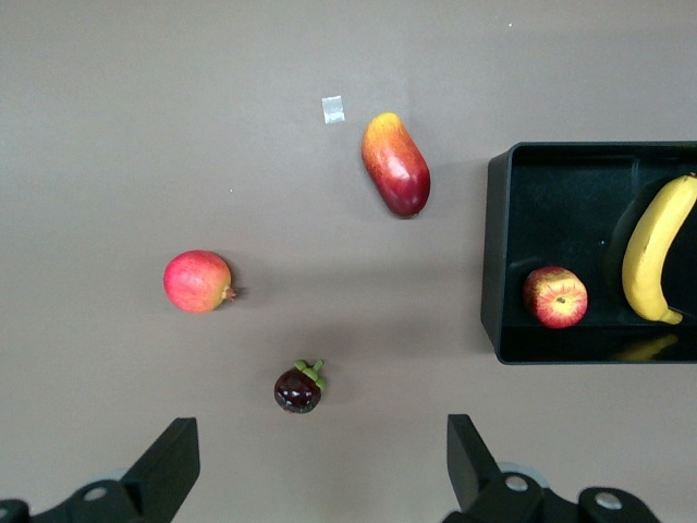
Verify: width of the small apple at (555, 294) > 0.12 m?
nope
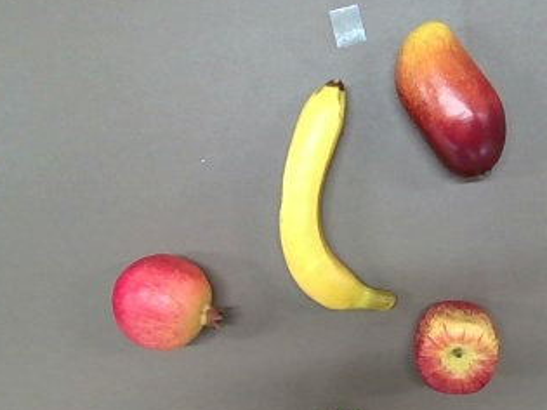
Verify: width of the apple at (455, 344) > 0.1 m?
nope
